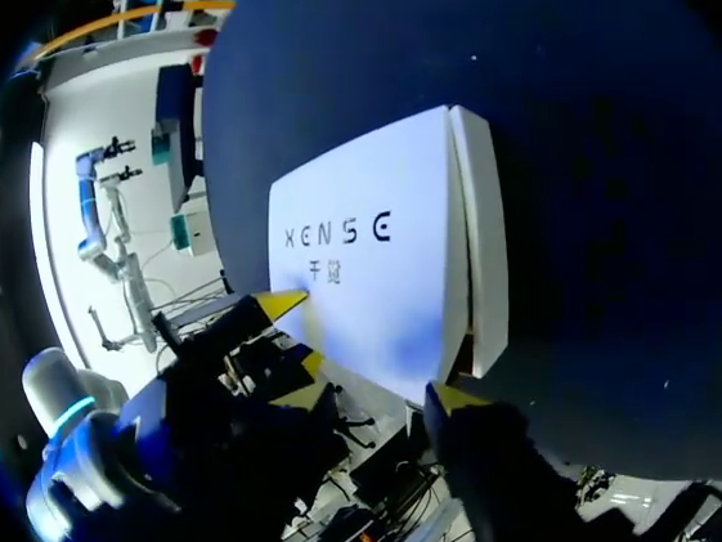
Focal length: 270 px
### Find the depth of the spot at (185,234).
91in.

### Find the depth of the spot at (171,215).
94in.

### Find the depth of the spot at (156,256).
92in.

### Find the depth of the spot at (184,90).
34in.

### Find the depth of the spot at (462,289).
5in.

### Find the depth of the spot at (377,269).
6in.

